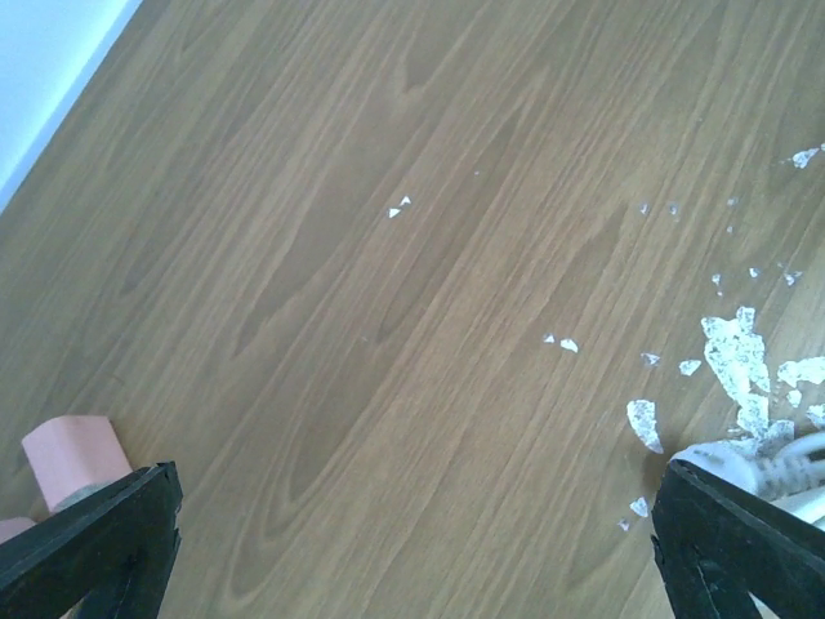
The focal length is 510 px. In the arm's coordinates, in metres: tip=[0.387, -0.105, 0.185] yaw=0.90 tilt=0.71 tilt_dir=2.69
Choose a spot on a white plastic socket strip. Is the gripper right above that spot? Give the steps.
White plastic socket strip: pixel (789, 480)
Spot straight below the gripper: (480, 460)
Offset right in the picture ≈ 0.142 m
Offset up in the picture ≈ -0.011 m
Picture right, in the arm's axes = (cos(yaw), sin(yaw)) = (cos(0.90), sin(0.90)) = (0.622, 0.783)
Picture up, in the arm's axes = (-sin(yaw), cos(yaw)) = (-0.783, 0.622)
Move = offset right × picture right + offset up × picture up = 0.142 × (0.622, 0.783) + (-0.011) × (-0.783, 0.622) = (0.097, 0.104) m
Target = tip + move = (0.387, -0.105) + (0.097, 0.104) = (0.484, -0.001) m
Length of the move = √(0.097² + 0.104²) = 0.142 m
Lined up (within 0.02 m)? 0.142 ≥ 0.02, so no
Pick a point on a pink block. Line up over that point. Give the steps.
Pink block: pixel (75, 454)
Spot straight below the gripper: (480, 460)
Offset right in the picture ≈ -0.206 m
Offset up in the picture ≈ 0.005 m
Picture right, in the arm's axes = (cos(yaw), sin(yaw)) = (cos(0.90), sin(0.90)) = (0.622, 0.783)
Picture up, in the arm's axes = (-sin(yaw), cos(yaw)) = (-0.783, 0.622)
Move = offset right × picture right + offset up × picture up = -0.206 × (0.622, 0.783) + 0.005 × (-0.783, 0.622) = (-0.132, -0.158) m
Target = tip + move = (0.387, -0.105) + (-0.132, -0.158) = (0.255, -0.263) m
Length of the move = √((-0.132)² + (-0.158)²) = 0.206 m
Already lined up (within 0.02 m)? 0.206 ≥ 0.02, so no
